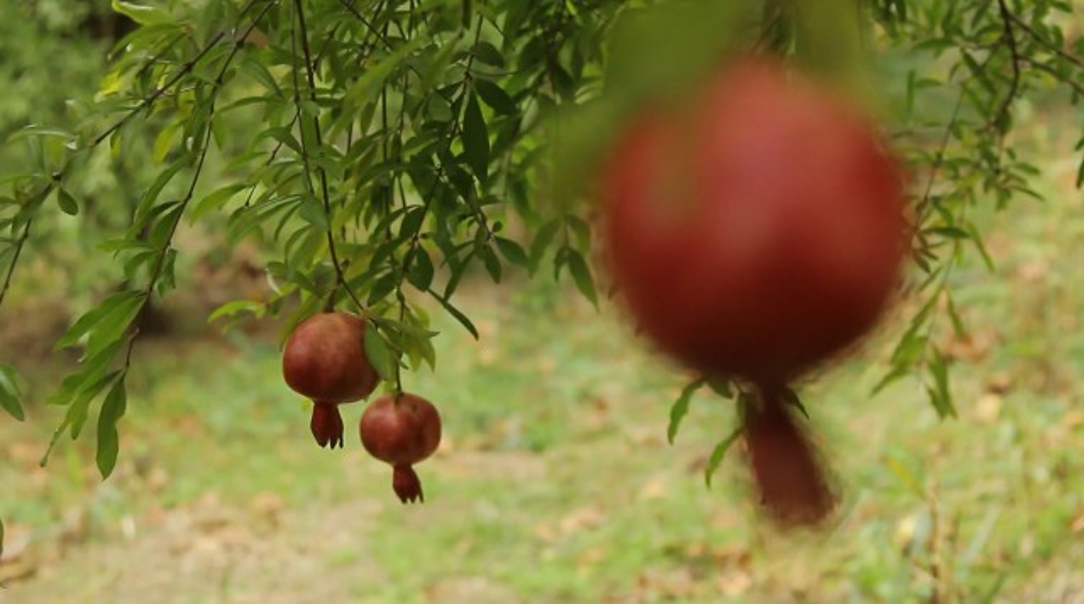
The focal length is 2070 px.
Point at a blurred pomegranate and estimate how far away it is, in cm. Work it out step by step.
Pixel: (757, 249)
Opposite edges: (734, 63), (795, 520)
Span in pixels = sqrt((795 - 734)^2 + (520 - 63)^2) = 461 px
Real span: about 9.7 cm
Depth = focal length * real span / span in pixels = 2070 * 9.7 / 461 = 43.6 cm
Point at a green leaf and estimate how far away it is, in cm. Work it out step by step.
Pixel: (110, 427)
Opposite edges: (102, 477), (121, 374)
Span in pixels = sqrt((121 - 102)^2 + (477 - 374)^2) = 105 px
Real span: about 5.0 cm
Depth = focal length * real span / span in pixels = 2070 * 5.0 / 105 = 98.6 cm
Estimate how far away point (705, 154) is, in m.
0.43
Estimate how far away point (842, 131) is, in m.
0.43
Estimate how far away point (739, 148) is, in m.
0.43
